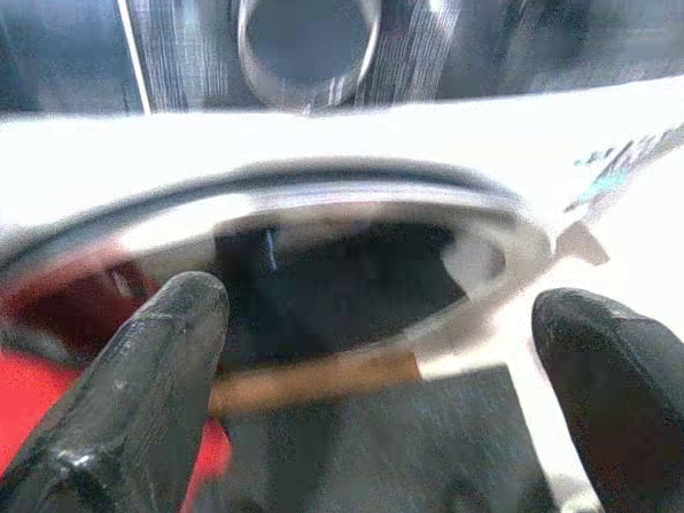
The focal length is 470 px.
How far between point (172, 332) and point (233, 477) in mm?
700

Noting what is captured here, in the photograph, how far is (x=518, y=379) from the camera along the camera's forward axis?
77.6cm

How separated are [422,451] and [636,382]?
71.6 centimetres

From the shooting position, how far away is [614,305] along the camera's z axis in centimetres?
8.5

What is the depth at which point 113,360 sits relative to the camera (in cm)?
6.5

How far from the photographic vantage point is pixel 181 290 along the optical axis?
8.7 centimetres

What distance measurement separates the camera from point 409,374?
82.2 centimetres

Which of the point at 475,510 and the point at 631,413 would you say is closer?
the point at 631,413

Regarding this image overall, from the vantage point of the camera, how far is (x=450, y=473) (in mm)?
712

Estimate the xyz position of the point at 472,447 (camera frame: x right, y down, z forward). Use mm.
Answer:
(203, 298, 731)

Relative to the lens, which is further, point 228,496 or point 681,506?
point 228,496

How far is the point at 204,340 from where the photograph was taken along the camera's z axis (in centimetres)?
8.4

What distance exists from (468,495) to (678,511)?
0.72 m

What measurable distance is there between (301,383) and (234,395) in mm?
113

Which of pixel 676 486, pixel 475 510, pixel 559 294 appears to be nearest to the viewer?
pixel 676 486

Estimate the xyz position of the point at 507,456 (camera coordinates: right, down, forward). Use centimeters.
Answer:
(26.0, 31.3, 73.3)

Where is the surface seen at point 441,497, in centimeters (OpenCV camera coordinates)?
(14.8, 36.1, 69.8)

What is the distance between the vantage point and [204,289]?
0.301 feet

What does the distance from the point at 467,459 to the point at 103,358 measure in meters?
0.76

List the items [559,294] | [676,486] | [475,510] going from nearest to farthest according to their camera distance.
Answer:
[676,486]
[559,294]
[475,510]

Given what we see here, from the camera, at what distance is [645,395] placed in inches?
2.60

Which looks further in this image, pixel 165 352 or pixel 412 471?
pixel 412 471
